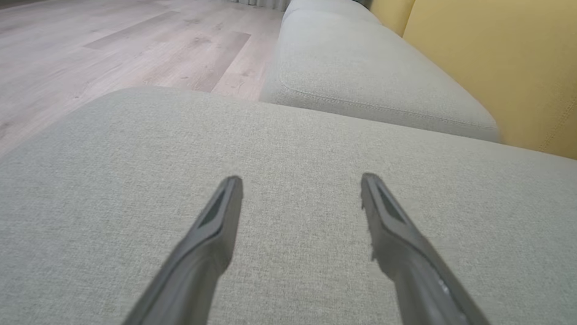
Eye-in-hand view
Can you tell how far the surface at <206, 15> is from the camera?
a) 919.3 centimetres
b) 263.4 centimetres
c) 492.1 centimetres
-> b
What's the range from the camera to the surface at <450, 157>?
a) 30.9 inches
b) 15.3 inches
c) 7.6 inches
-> b
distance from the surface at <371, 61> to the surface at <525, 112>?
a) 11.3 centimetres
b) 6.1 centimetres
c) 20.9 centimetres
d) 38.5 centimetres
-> d
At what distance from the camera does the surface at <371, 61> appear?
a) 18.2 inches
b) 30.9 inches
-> b
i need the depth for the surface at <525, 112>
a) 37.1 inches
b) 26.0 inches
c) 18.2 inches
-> b
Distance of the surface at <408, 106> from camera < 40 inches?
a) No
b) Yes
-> b
